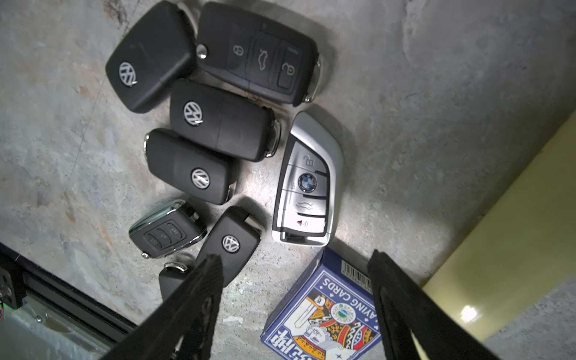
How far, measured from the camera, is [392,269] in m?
0.086

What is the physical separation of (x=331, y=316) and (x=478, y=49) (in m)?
0.160

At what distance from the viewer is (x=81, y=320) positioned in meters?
0.216

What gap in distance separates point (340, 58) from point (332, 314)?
0.473 feet

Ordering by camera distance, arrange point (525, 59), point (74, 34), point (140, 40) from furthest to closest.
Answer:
point (74, 34) → point (140, 40) → point (525, 59)

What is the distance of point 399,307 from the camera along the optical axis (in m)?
0.078

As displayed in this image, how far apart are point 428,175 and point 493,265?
0.049 meters

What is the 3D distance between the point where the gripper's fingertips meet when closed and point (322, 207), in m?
0.047

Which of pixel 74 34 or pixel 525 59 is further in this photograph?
pixel 74 34

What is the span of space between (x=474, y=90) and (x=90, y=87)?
0.252 metres

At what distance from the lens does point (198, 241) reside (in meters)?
0.148

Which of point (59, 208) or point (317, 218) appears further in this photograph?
point (59, 208)

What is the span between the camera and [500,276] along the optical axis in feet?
0.324

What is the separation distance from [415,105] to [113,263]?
0.268 meters

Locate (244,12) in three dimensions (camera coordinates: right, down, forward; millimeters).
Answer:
(-23, -78, 101)

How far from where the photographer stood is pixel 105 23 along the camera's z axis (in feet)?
0.459

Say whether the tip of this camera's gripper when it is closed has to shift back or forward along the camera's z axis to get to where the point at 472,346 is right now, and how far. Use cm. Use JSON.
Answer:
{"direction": "back", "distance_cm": 3.7}

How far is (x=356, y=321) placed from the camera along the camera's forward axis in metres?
0.127

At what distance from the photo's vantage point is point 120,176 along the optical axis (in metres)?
0.165

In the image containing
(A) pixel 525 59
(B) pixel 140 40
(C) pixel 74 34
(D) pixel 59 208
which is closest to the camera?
(A) pixel 525 59

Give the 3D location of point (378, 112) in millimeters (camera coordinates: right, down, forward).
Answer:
(51, -35, 116)

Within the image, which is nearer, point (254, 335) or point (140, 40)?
point (140, 40)

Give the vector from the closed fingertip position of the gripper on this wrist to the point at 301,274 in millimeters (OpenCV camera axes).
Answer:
(8, 14, 52)

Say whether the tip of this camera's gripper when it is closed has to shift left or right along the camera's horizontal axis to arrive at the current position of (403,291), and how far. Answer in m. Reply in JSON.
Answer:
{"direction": "right", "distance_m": 0.042}

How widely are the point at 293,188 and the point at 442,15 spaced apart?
11.1cm

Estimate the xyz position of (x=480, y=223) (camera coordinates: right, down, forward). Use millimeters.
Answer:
(101, 22, 108)

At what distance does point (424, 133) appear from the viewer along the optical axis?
113mm
